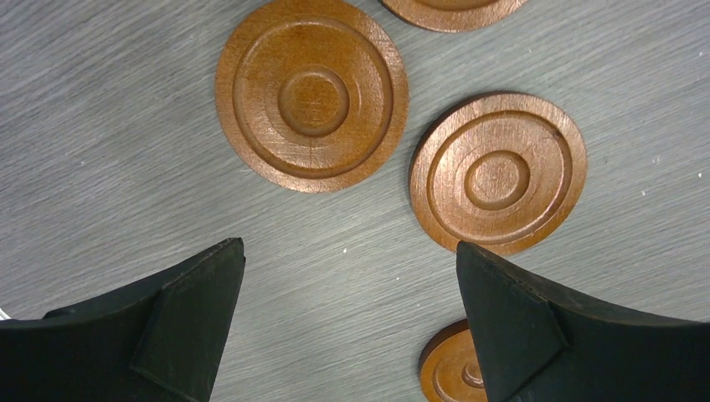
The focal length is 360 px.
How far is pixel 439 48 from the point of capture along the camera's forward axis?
0.667 feet

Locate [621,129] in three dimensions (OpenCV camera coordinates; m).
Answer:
(0.166, -0.046, 0.222)

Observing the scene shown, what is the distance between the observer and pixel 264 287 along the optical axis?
0.897ft

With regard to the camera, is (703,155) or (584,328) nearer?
(584,328)

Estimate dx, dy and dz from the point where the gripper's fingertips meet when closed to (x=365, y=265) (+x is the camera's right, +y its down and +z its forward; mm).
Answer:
(10, 27, 116)

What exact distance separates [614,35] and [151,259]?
12.98 inches

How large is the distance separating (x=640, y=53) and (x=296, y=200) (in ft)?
0.726

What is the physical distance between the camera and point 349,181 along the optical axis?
22.4cm

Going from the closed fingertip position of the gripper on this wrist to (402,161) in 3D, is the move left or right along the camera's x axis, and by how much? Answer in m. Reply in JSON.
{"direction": "right", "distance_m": 0.033}

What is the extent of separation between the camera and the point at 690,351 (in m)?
0.048

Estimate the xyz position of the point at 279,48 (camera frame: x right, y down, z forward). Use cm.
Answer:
(-4.1, -8.3, 19.4)

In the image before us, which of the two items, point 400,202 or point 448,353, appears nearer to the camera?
point 400,202

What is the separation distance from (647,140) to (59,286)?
425 mm

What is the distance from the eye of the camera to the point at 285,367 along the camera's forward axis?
309mm

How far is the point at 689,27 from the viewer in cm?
19.8

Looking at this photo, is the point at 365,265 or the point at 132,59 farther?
the point at 365,265

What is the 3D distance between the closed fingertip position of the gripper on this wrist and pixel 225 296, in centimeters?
5.1

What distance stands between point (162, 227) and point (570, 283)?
30.1cm

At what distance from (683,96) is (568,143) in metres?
0.074

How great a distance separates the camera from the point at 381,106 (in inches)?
8.19

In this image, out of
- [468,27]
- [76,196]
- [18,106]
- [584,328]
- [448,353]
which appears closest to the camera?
[584,328]

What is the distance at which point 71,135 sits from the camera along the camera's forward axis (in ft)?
0.736

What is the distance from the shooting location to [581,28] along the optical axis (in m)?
0.199

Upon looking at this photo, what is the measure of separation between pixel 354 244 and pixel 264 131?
10.0 cm

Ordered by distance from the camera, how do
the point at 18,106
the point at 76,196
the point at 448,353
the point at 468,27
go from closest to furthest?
the point at 468,27, the point at 18,106, the point at 76,196, the point at 448,353

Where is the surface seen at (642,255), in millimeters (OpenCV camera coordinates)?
(210, 38, 260)

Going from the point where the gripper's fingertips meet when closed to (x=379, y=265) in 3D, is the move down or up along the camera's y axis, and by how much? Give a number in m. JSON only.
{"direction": "down", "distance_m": 0.028}
